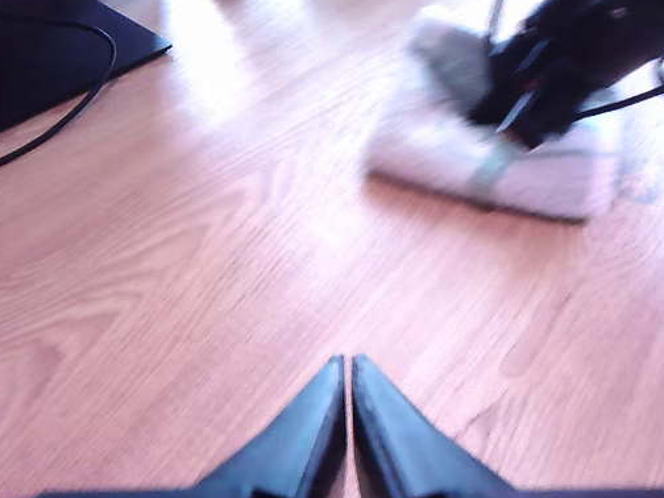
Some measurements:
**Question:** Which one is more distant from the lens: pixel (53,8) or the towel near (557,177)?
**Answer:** Farther: pixel (53,8)

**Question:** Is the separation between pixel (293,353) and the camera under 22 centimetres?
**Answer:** No.

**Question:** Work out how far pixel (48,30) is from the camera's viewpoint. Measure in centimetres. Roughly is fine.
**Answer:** It's about 47 centimetres away.

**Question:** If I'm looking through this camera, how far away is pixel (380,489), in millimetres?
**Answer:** 94 millimetres.

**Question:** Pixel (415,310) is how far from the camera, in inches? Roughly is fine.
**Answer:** Around 12 inches.

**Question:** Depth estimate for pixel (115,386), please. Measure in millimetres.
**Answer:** 270 millimetres.

